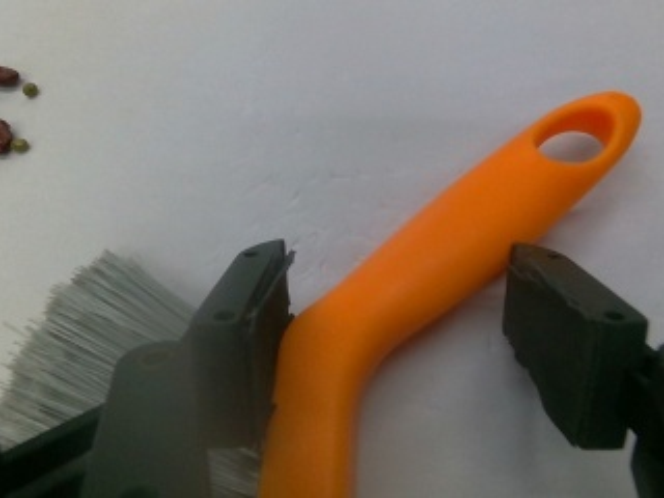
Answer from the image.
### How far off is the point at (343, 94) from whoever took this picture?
15.2 centimetres

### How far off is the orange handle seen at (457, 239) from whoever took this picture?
9.0 centimetres

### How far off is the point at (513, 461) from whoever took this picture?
9.4 centimetres

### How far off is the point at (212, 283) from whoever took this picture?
12.2 centimetres

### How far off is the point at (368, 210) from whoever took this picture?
12.8 centimetres

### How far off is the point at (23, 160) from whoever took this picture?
15.1 centimetres

